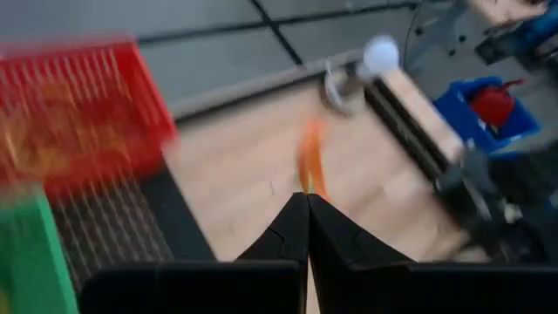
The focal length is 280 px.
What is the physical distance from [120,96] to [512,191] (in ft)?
1.86

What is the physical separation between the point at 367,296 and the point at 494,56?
1.90 meters

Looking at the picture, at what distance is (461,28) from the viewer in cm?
286.7

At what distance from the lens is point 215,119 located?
46.8cm

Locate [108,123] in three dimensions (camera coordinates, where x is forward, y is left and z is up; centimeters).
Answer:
(25.7, 15.8, 3.3)

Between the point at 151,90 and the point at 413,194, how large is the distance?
49.3 centimetres

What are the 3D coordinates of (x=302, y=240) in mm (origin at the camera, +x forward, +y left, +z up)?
(70, -5, -20)

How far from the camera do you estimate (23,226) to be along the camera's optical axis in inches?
7.36

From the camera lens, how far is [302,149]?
0.50 meters

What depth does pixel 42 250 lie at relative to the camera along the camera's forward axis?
0.552 feet

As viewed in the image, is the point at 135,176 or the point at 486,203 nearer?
the point at 135,176

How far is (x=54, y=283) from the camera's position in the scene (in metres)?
0.16

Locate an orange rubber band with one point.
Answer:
(310, 166)

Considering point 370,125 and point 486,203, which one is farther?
point 370,125

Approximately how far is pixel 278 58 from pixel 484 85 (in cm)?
138.6

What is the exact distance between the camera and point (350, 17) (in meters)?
2.36

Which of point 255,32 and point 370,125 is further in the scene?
point 255,32

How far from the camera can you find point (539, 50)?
292.0 centimetres
